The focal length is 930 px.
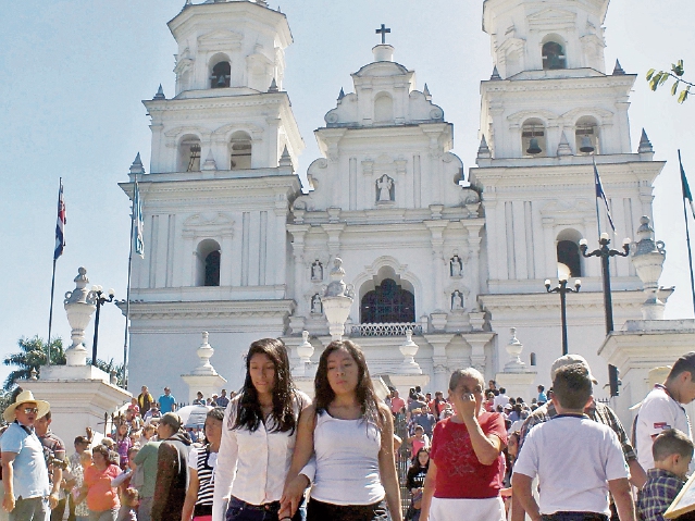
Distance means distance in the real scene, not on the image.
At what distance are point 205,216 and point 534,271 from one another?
11670 millimetres

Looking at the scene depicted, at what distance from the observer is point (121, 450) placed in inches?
569

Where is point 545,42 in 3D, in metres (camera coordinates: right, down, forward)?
(7.31, -8.03, 34.50)

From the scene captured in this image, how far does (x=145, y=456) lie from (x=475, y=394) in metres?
3.81

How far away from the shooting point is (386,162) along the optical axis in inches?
1313

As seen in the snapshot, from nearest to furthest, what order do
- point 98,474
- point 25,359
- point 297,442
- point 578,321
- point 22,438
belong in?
point 297,442
point 22,438
point 98,474
point 578,321
point 25,359

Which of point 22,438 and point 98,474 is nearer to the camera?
point 22,438

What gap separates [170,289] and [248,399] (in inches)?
1078

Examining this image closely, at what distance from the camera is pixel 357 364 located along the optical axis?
18.0ft

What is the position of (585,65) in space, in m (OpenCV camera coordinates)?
(8.63, -7.05, 33.84)

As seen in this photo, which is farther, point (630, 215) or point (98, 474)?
point (630, 215)

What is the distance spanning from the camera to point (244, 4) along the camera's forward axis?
3553cm

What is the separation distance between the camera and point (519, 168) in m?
31.8

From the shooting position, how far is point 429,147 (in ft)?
109

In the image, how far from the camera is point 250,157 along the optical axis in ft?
116

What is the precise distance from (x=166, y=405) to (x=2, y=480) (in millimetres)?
15134

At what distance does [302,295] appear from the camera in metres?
32.2

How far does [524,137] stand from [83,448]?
25588 millimetres

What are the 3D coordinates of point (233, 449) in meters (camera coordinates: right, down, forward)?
(-0.68, 1.12, 5.54)

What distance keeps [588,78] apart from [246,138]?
1262 cm

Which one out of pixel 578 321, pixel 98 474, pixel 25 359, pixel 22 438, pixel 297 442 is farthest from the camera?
pixel 25 359

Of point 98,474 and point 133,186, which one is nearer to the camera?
point 98,474

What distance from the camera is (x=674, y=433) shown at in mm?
5721
